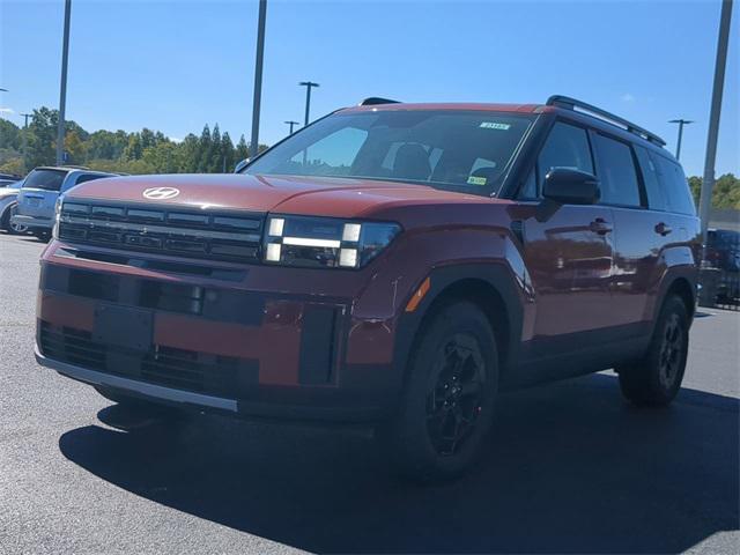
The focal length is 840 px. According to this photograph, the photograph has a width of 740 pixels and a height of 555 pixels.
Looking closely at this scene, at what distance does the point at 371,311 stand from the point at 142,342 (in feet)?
3.47

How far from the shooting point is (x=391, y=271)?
12.3ft

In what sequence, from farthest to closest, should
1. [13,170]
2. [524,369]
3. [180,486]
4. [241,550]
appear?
[13,170] → [524,369] → [180,486] → [241,550]

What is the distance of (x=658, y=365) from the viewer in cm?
684

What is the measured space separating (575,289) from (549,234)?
484 millimetres

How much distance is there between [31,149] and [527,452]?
80.8m

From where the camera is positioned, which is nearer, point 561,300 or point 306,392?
point 306,392

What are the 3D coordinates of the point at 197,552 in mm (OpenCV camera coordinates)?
(-675, 1072, 3297)

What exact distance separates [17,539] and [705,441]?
459 cm

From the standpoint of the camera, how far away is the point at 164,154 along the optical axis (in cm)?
6975

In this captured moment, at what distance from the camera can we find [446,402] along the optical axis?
4.24m

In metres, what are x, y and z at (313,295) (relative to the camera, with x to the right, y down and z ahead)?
(-0.24, 0.08, 3.61)

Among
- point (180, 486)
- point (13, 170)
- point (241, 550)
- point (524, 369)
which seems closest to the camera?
point (241, 550)

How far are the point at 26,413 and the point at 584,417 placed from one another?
3936 millimetres

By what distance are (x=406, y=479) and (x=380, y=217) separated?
135 centimetres

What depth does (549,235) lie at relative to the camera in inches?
193

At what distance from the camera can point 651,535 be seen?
13.0 feet

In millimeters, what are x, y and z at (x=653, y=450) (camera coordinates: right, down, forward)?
(1864, 1135, 5547)

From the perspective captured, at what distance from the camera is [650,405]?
7.05 metres

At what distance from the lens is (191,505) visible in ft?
12.4

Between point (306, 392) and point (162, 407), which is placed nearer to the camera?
point (306, 392)

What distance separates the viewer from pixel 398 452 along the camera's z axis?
4.00 meters
